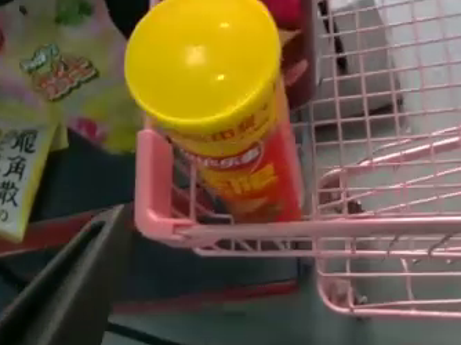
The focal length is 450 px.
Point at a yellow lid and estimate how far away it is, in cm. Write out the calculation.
Position in the image: (202, 66)
Opposite edges: (126, 60), (279, 60)
Size in the image = 279 - 126 = 153 px
Real size: about 6.8 cm
Distance = focal length * real size / size in the image = 450 * 6.8 / 153 = 20.0 cm
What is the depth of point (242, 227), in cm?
26.7
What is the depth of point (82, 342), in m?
0.091
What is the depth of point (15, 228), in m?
0.593
